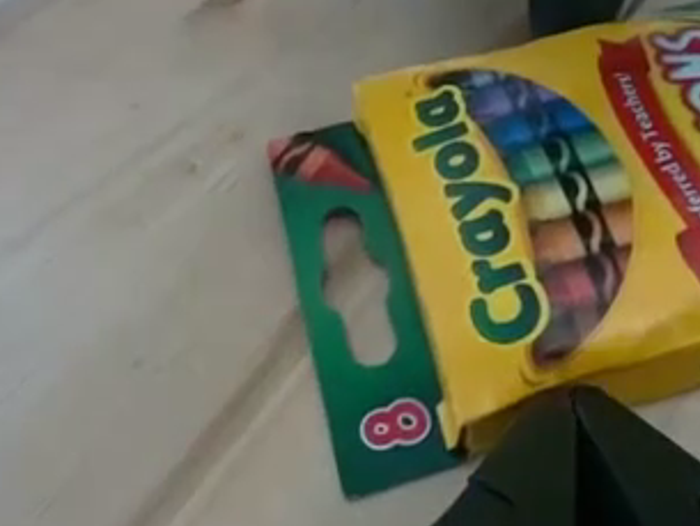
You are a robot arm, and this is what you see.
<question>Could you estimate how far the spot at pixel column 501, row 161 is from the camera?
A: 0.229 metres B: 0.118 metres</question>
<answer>B</answer>
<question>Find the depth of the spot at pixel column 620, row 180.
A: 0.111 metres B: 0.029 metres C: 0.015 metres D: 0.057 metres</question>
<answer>A</answer>
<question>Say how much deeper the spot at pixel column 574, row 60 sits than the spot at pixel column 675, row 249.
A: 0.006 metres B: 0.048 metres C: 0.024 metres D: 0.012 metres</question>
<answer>C</answer>
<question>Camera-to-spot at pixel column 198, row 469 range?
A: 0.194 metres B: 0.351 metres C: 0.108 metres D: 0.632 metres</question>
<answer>C</answer>
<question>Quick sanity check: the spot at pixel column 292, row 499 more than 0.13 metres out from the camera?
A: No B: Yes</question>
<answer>A</answer>
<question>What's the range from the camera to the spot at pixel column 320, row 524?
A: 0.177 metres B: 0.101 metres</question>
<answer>B</answer>
